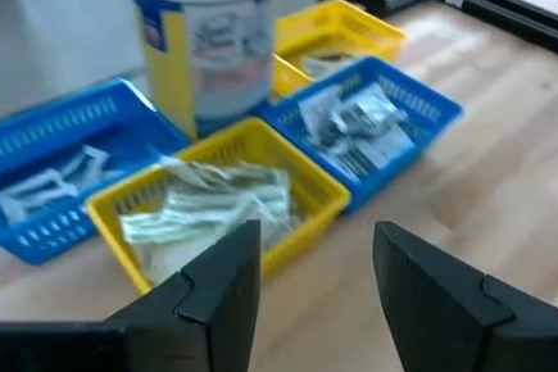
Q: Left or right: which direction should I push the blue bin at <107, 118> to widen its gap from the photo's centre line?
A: left
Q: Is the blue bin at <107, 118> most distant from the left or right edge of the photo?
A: right
